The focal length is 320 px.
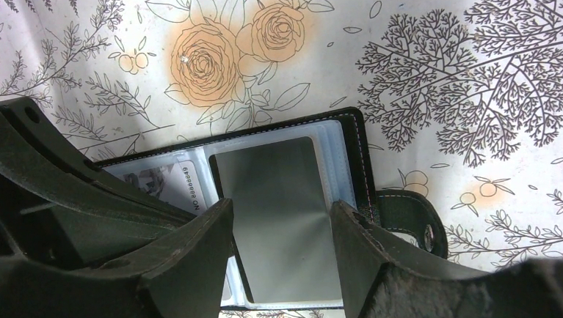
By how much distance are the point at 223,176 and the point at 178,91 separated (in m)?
0.05

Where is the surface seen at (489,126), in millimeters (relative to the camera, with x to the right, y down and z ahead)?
(88, -14, 134)

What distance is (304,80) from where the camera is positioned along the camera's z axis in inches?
5.96

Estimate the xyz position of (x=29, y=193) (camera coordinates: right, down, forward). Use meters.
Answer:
(-0.104, 0.014, 0.130)

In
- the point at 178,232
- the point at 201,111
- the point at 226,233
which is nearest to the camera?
the point at 178,232

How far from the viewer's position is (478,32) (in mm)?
129

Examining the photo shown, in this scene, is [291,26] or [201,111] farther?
[201,111]

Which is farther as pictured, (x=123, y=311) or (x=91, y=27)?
(x=91, y=27)

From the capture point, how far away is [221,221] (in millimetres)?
122

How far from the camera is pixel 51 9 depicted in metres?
0.18

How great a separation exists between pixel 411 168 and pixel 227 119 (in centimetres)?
9.4

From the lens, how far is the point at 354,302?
102 millimetres

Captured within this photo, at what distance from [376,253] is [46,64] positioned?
8.43 inches

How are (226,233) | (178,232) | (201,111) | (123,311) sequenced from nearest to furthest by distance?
(123,311) → (178,232) → (226,233) → (201,111)

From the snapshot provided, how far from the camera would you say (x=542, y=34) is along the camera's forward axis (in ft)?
0.40

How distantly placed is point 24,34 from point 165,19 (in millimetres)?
97

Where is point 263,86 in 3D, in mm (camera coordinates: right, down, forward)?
(-9, -35, 157)

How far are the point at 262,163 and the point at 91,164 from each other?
0.275ft

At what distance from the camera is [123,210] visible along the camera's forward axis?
14.4cm

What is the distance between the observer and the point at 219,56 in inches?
6.31

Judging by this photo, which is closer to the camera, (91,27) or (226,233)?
(226,233)

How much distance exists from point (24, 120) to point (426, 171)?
174 millimetres

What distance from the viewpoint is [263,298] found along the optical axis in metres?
0.18
